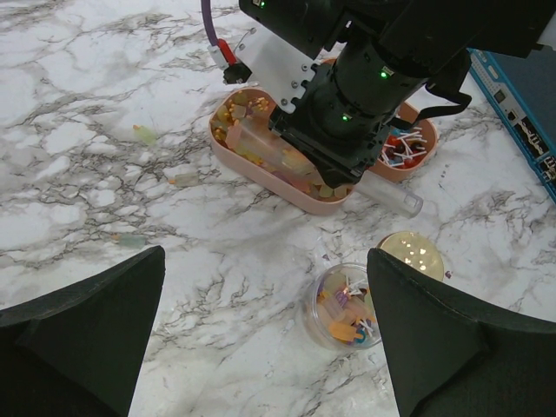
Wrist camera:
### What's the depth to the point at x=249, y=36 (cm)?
Approx. 29.0 cm.

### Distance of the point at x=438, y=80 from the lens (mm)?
Approx. 211 mm.

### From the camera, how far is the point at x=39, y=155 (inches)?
Approx. 15.9 in.

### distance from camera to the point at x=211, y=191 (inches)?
Approx. 16.3 in.

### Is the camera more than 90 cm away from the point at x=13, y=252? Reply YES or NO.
NO.

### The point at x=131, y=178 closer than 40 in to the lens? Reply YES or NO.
YES.

